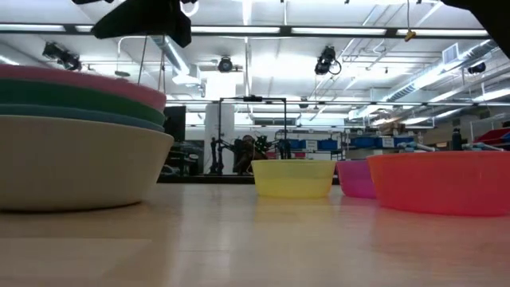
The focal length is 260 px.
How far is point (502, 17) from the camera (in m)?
0.34
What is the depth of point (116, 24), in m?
0.25
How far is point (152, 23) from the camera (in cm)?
26.0
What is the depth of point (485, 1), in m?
0.34
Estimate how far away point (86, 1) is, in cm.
20.5
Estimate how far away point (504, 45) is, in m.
0.36
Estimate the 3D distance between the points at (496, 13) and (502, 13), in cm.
0.6
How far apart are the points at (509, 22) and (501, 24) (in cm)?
0.8
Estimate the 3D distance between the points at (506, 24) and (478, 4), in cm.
4.3
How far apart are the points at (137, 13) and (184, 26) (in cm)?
5.5
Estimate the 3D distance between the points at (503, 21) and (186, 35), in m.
0.41
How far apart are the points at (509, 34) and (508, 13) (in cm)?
3.0
